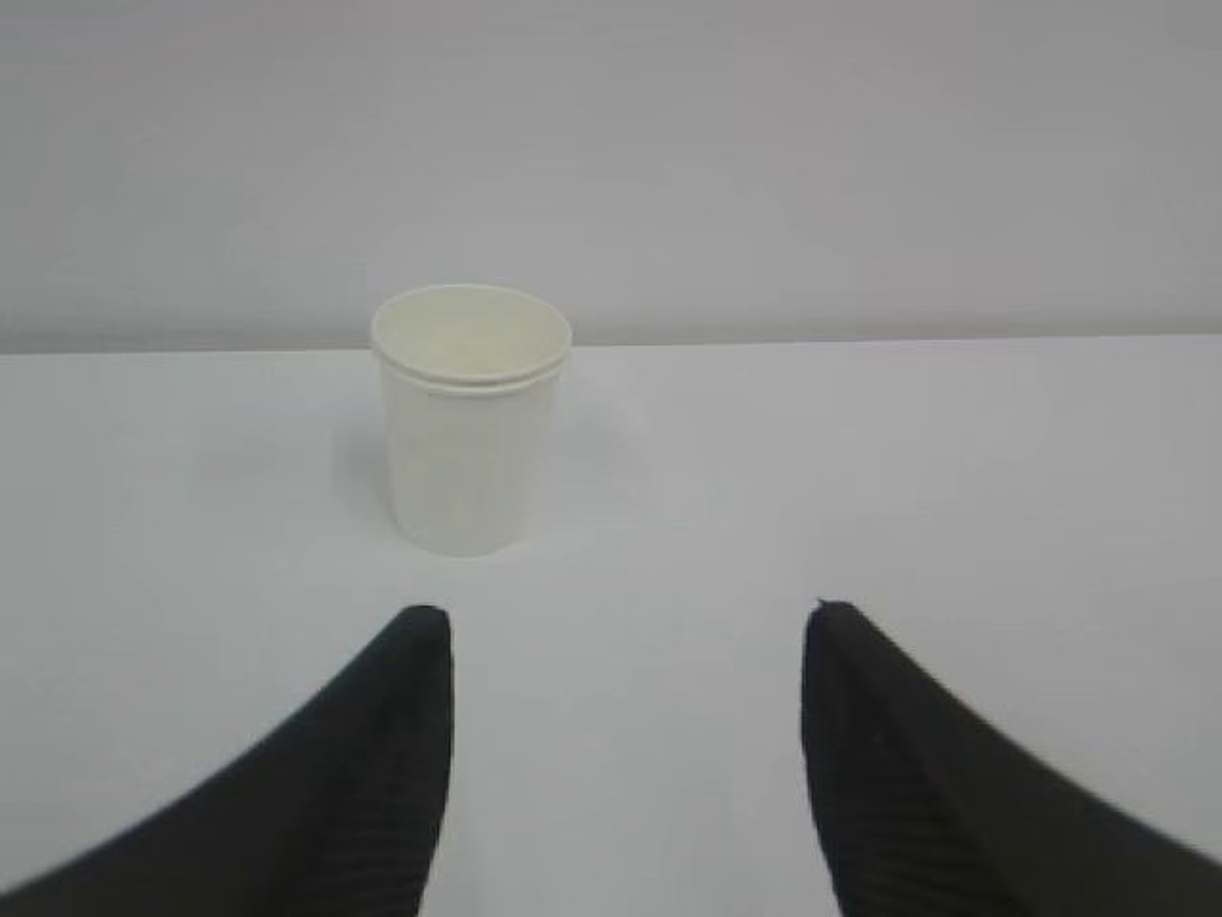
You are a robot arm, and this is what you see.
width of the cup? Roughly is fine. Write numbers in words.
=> six centimetres
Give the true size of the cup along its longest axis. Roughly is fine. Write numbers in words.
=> ten centimetres
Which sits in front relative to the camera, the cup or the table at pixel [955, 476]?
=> the cup
